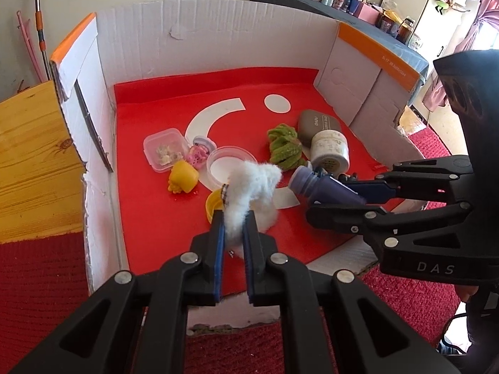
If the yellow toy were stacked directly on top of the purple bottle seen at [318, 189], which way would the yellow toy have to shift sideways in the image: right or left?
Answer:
right
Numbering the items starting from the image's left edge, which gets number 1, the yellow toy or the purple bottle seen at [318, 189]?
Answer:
the yellow toy
